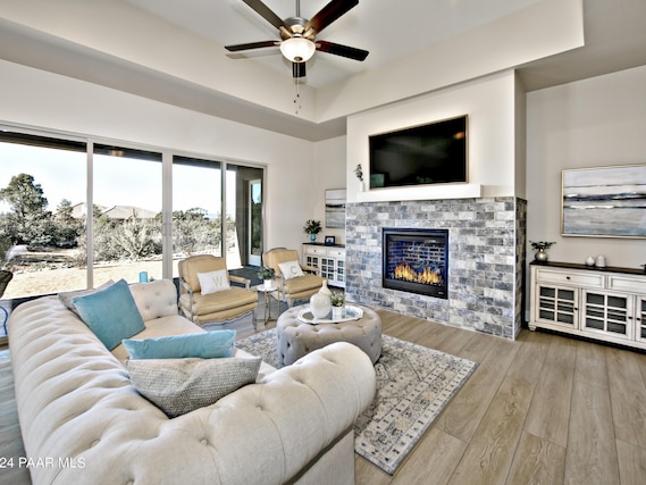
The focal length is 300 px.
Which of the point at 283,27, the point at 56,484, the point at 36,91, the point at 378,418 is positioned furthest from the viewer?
the point at 36,91

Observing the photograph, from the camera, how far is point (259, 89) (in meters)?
4.43

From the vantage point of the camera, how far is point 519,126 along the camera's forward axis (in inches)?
140

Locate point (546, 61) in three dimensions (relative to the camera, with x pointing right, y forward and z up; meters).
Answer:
(2.44, 3.15, 1.96)

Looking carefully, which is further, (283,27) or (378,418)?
(283,27)

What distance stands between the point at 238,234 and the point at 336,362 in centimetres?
455

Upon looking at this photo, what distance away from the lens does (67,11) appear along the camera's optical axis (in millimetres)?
2939

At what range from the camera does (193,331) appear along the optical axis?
263cm

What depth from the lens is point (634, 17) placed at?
8.47 feet

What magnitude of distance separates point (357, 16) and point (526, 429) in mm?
4103

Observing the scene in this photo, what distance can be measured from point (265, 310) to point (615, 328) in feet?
13.9

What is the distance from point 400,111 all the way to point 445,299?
2.75 m

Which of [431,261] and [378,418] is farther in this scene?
[431,261]

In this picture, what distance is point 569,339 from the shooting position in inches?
133

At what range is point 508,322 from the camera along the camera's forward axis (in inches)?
134

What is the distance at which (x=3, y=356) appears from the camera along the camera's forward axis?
128 inches

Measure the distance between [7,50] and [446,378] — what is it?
5297mm

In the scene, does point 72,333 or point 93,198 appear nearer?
point 72,333

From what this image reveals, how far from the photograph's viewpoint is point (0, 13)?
2666 millimetres

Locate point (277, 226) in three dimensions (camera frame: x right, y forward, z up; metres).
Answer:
(-0.88, 5.98, 0.32)

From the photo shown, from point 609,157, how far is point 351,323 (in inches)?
143

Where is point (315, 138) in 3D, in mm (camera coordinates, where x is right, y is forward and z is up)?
(-147, 6295, 2187)

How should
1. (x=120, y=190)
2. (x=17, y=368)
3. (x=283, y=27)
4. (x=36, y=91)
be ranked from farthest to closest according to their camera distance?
(x=120, y=190)
(x=36, y=91)
(x=283, y=27)
(x=17, y=368)
